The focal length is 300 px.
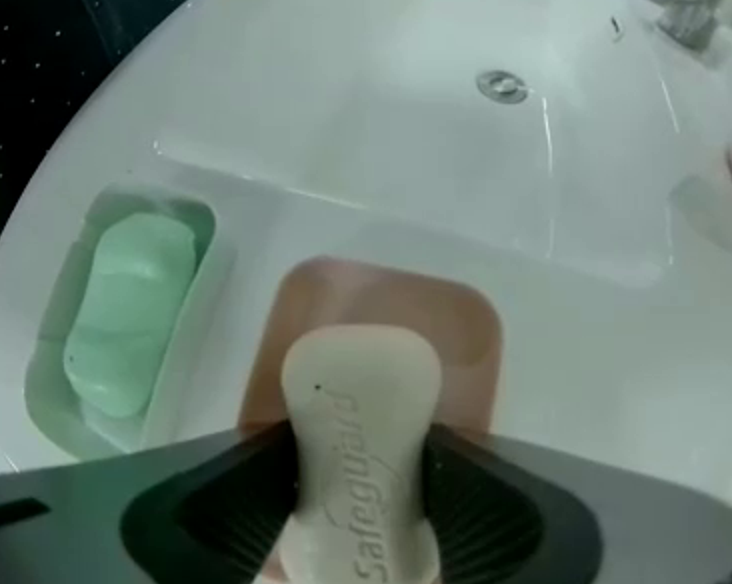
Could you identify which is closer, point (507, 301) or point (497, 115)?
point (507, 301)

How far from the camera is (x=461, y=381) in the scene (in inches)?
4.17

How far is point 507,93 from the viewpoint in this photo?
0.313 meters

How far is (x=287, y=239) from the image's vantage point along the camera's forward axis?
133 millimetres

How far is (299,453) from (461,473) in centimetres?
5.3

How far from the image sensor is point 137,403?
0.099 metres

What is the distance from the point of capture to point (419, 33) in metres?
0.345

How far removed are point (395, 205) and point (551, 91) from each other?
0.276 meters

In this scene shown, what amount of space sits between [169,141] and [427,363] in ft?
0.684

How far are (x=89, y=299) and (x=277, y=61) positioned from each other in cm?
26.4

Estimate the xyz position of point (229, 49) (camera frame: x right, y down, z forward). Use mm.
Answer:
(-117, -207, 198)

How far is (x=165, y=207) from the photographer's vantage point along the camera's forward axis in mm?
129

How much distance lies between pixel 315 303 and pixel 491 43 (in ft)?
1.542

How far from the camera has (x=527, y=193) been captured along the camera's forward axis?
26.2cm

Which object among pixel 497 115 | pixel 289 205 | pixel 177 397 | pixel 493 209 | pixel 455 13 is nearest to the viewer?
pixel 177 397

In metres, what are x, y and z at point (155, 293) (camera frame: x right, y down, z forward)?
(-0.089, 0.001, 0.112)

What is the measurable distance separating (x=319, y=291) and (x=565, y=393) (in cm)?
11.1

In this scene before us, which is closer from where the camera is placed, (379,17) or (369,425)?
(369,425)

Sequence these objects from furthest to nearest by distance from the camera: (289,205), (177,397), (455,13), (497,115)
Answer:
1. (455,13)
2. (497,115)
3. (289,205)
4. (177,397)

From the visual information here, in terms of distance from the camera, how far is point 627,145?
20.8cm

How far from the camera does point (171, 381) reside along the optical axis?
102mm

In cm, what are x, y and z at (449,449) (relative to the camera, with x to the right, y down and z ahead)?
(2.4, 4.6, 8.2)

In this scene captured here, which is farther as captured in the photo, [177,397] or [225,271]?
[225,271]
